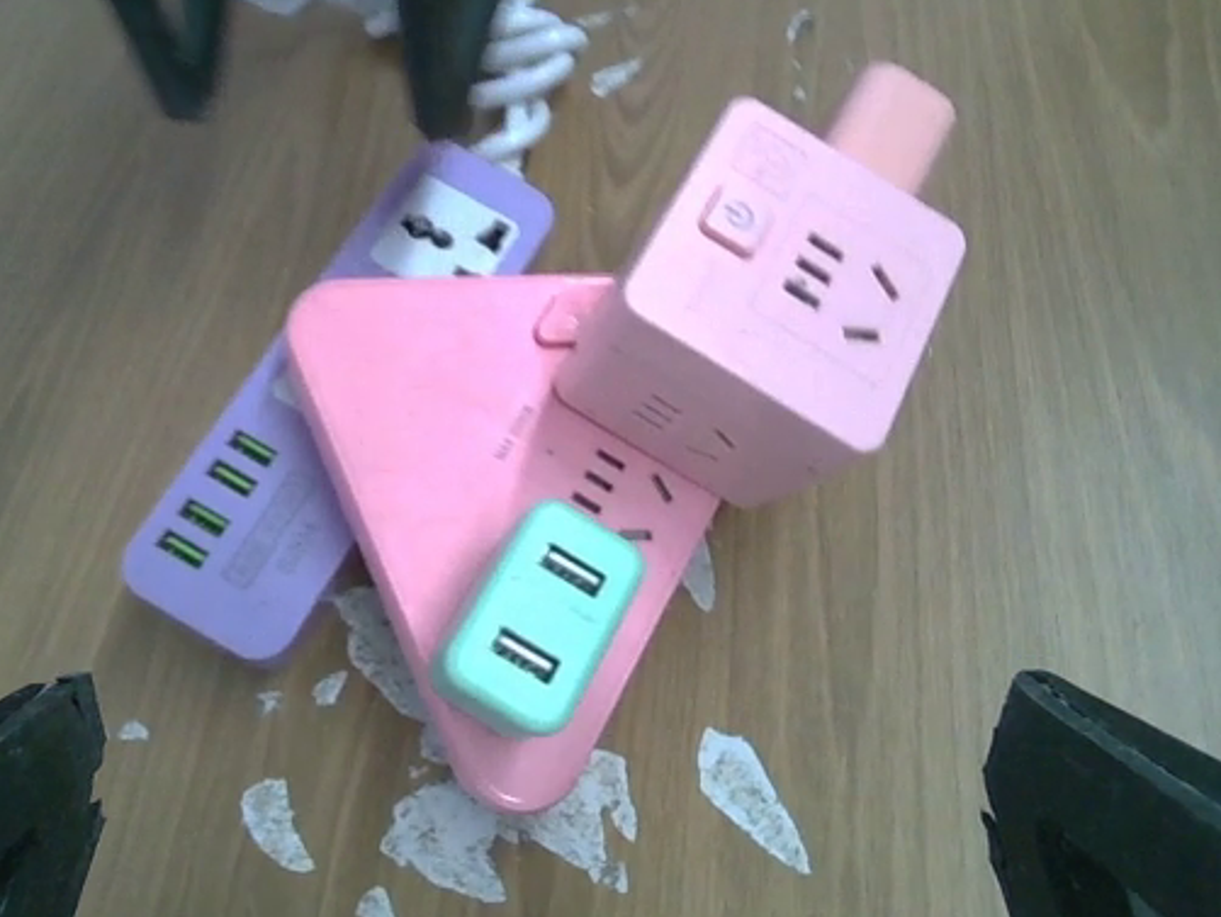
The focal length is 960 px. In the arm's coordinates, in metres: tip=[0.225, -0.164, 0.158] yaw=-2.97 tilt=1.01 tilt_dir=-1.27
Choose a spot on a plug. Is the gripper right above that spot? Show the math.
Plug: at (516, 665)
Where the gripper would land: (675, 871)
Offset right in the picture ≈ -0.019 m
Offset up in the picture ≈ 0.028 m
Picture right, in the arm's axes = (cos(yaw), sin(yaw)) = (cos(-2.97), sin(-2.97)) = (-0.985, -0.171)
Picture up, in the arm's axes = (-sin(yaw), cos(yaw)) = (0.171, -0.985)
Move = offset right × picture right + offset up × picture up = -0.019 × (-0.985, -0.171) + 0.028 × (0.171, -0.985) = (0.024, -0.024) m
Goal = tip + move = (0.225, -0.164) + (0.024, -0.024) = (0.249, -0.188) m
Distance to move = √(0.024² + (-0.024)²) = 0.034 m
Lined up (within 0.02 m)? 0.034 ≥ 0.02, so no
